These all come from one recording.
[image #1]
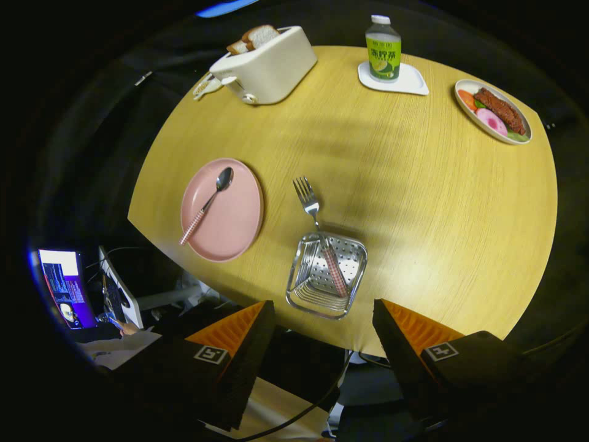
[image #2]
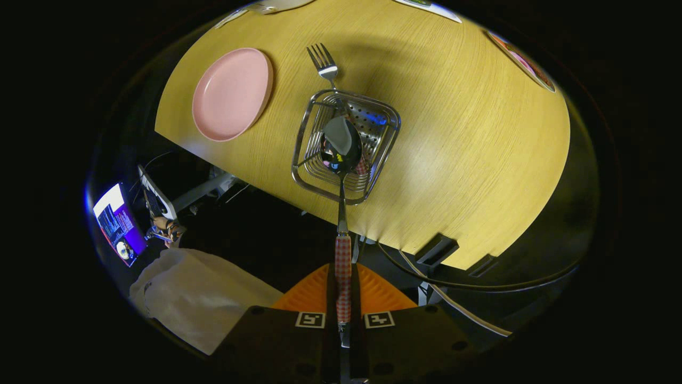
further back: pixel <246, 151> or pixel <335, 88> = Pixel <246, 151>.
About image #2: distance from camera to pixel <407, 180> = 23.3 centimetres.
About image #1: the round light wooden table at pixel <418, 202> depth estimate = 25.5 centimetres.
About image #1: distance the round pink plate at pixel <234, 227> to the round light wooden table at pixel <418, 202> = 31.1 centimetres.
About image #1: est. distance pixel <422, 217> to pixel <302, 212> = 18.5 centimetres.
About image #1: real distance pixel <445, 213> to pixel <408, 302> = 16.7 centimetres.
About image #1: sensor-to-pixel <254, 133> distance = 36.5 centimetres.
